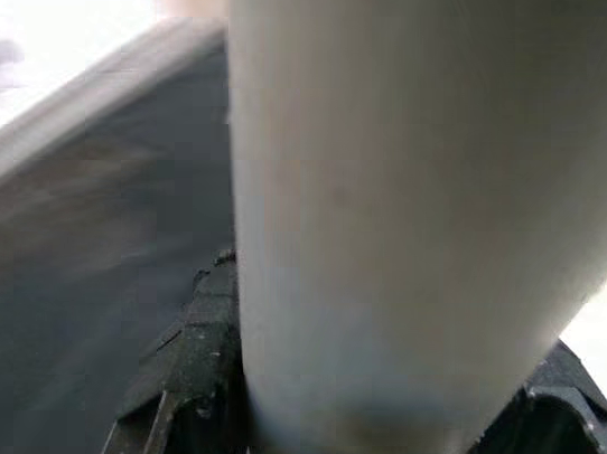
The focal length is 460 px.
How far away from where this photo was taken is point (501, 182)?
0.156ft

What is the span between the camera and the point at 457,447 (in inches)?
2.56

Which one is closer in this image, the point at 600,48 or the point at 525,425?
the point at 600,48

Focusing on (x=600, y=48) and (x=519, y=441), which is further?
(x=519, y=441)

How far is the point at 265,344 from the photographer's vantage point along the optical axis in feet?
0.19

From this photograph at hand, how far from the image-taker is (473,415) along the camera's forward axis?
61 mm

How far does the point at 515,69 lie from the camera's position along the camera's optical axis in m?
0.04

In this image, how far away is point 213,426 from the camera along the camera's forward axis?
0.06 m

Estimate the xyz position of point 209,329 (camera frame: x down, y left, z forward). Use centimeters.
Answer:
(1.5, 1.4, 6.7)

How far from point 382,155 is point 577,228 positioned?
24 millimetres

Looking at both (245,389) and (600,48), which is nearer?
(600,48)

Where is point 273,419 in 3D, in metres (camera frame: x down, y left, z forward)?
(0.026, 0.004, 0.064)

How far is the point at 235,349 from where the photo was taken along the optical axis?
0.07 meters

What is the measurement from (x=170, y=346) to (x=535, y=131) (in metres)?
0.05

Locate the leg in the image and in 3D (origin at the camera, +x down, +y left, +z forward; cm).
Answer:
(389,192), at (-0.4, -0.9, 5.0)

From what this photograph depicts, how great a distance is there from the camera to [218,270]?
81 millimetres
